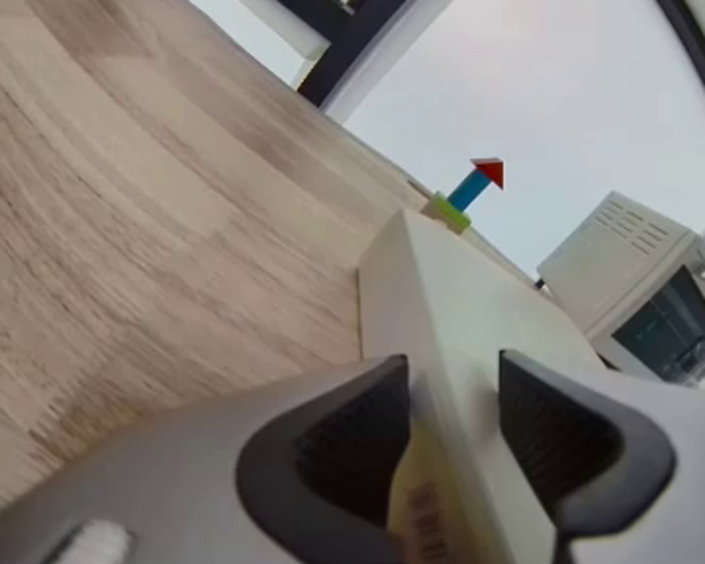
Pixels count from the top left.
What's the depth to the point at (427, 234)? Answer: 7.5 inches
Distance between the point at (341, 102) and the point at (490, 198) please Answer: 21.4 inches
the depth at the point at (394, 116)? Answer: 29.5 inches
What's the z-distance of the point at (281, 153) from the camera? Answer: 10.6 inches
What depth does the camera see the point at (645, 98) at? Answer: 20.4 inches
